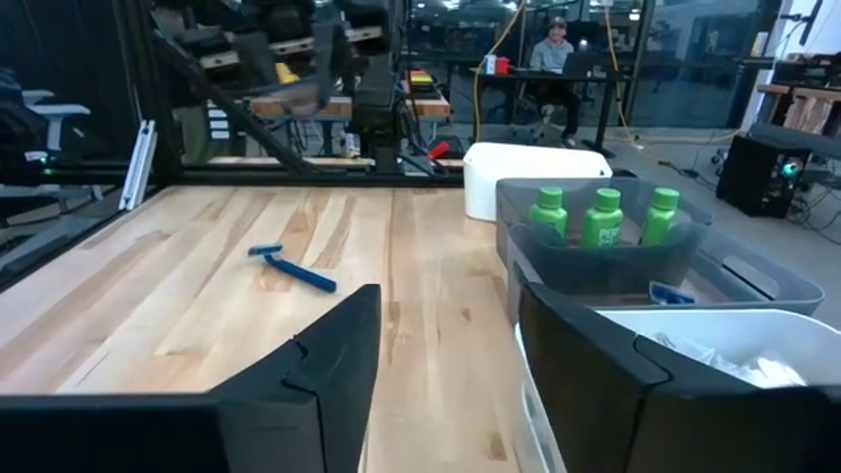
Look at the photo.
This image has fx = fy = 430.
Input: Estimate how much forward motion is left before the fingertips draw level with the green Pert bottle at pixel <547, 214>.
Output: About 30.0 cm.
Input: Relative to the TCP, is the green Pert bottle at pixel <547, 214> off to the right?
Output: Yes.
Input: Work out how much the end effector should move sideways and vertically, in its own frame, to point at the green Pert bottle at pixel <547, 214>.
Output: 11.3 cm right and 7.3 cm down.
